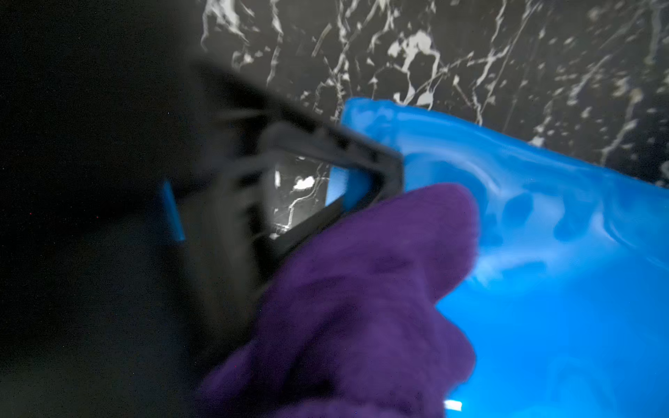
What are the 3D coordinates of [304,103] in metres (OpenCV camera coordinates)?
(-0.014, -0.067, 0.157)

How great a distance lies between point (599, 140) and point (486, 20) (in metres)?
0.091

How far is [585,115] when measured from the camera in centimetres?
13.4

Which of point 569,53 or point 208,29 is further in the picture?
point 208,29

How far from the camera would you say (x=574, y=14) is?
12.8 centimetres

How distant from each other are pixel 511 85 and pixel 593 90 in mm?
42

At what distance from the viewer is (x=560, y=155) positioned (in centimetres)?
13.9

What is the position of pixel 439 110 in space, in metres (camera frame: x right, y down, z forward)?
(0.071, -0.059, 0.146)

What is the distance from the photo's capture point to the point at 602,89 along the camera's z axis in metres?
0.131

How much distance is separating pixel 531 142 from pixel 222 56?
0.204m

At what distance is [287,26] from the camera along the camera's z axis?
150 mm

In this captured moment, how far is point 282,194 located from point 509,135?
150 mm

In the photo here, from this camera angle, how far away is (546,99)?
13.6cm

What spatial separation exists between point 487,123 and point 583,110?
1.97 inches

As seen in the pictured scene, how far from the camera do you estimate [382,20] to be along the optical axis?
14.2cm

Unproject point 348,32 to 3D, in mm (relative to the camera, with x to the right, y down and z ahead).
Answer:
(14, -104, 146)

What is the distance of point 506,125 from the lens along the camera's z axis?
0.141 meters

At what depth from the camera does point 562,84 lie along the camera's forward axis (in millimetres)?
133
